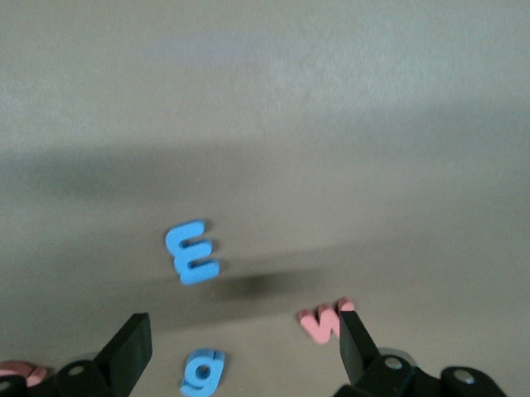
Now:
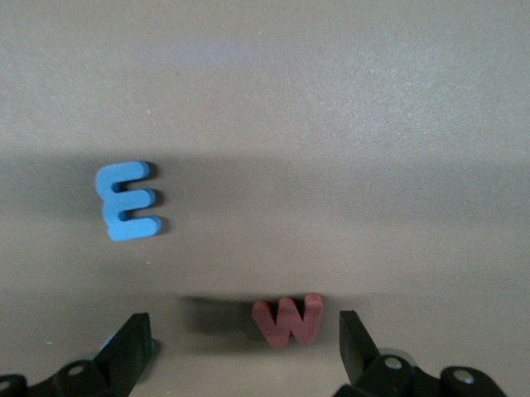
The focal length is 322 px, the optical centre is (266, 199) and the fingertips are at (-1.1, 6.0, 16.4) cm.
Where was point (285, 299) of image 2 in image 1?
[322, 305]
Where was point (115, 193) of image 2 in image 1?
[183, 249]
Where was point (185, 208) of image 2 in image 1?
[236, 248]
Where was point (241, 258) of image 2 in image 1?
[285, 280]
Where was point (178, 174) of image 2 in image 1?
[227, 222]
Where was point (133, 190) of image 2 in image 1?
[196, 244]
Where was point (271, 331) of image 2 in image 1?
[316, 331]
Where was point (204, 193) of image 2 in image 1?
[250, 234]
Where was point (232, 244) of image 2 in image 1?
[277, 270]
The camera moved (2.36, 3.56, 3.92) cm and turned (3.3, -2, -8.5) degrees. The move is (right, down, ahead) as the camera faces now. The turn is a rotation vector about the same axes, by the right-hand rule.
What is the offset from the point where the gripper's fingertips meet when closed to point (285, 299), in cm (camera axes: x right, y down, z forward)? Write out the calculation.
Match in image 1: (322, 305)
Lens distortion: small
With the camera's turn undone = (322, 305) rotated by (-3.3, 2, 8.5) degrees = (317, 335)
Disparity in y = 335 - 299 = 36 px
Pixels from centre = 335 - 199 = 136 px
Depth = (focal length · move down - pixels from centre · move ahead) / disparity = (322 · 3.56 - 136 · 3.92) / 36 = (1146.32 - 533.12) / 36 = 613.2 / 36 = 17.0 cm
Right of the camera = (x - centre x) · depth / focal length = (285 - 266) · 17.0 / 322 = 1.0 cm
Down from the camera = (y - centre y) · depth / focal length = (299 - 199) · 17.0 / 322 = 5.3 cm
From the fingertips = (right, down, depth) - fingertips = (1.0, 5.3, 17.0) - (-1.1, 6.0, 16.4) = (2.1, -0.7, 0.6) cm
Would closing now pinch that exact spot? maybe
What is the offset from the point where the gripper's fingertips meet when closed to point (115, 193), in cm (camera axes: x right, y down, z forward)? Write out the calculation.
Match in image 1: (183, 249)
Lens distortion: small
With the camera's turn undone = (183, 249) rotated by (-3.3, 2, 8.5) degrees = (186, 256)
Disparity in x = 186 - 115 = 71 px
Pixels from centre = 186 - 266 = -80 px
Depth = (focal length · move right - pixels from centre · move ahead) / disparity = (322 · 2.36 - (-80) · 3.92) / 71 = (759.92 - (-313.6)) / 71 = 1073.52 / 71 = 15.1 cm
Right of the camera = (x - centre x) · depth / focal length = (115 - 266) · 15.1 / 322 = -7.1 cm
Down from the camera = (y - centre y) · depth / focal length = (193 - 199) · 15.1 / 322 = -0.3 cm
From the fingertips = (right, down, depth) - fingertips = (-7.1, -0.3, 15.1) - (-1.1, 6.0, 16.4) = (-6.0, -6.3, -1.3) cm
Would closing now pinch that exact spot? no
